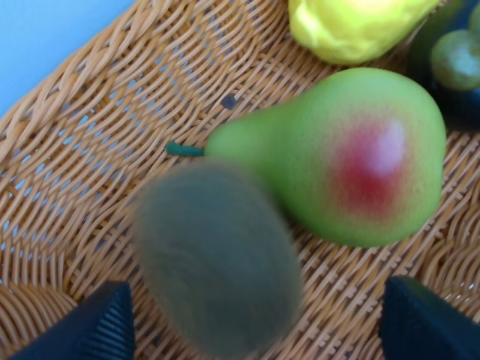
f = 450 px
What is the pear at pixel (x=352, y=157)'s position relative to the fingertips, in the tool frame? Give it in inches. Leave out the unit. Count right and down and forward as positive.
(1.4, -0.8, 1.9)
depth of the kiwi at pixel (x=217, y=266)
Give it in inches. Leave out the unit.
6.1
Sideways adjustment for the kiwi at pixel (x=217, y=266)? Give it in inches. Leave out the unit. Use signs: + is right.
-0.5
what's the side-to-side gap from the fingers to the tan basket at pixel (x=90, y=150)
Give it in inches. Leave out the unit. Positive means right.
-2.7
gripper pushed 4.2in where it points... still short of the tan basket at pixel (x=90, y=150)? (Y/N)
N
